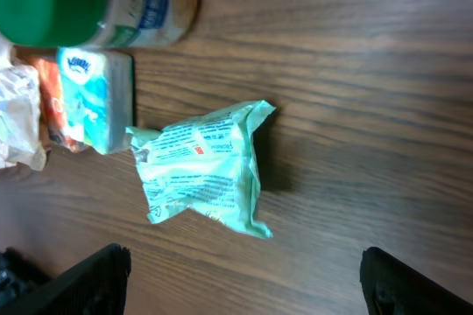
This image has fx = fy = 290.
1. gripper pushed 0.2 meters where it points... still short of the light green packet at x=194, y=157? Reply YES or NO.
NO.
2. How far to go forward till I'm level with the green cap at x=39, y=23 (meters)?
0.051 meters.
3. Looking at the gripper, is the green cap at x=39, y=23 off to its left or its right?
I'm going with left.
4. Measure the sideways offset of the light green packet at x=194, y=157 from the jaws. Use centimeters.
3.5 centimeters to the left to line up with the light green packet at x=194, y=157.
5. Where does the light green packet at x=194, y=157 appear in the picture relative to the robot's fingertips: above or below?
The light green packet at x=194, y=157 appears above the robot's fingertips in the picture.
